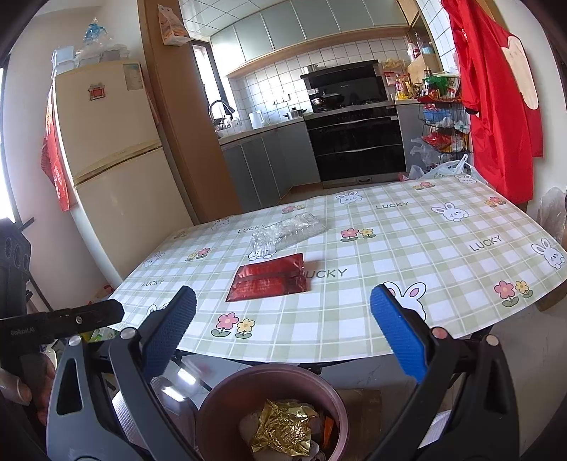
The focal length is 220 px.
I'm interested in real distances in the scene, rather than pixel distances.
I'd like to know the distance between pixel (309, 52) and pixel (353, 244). 8.6 feet
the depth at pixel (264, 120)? 8.5 feet
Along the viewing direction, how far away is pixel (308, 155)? 7.0 feet
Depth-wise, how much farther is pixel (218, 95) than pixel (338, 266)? 6.5 feet
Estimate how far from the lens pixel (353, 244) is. 1.4 feet
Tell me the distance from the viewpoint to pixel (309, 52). 6.5 feet
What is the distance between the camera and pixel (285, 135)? 6.9 feet
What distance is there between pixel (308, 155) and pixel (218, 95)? 4.8 feet
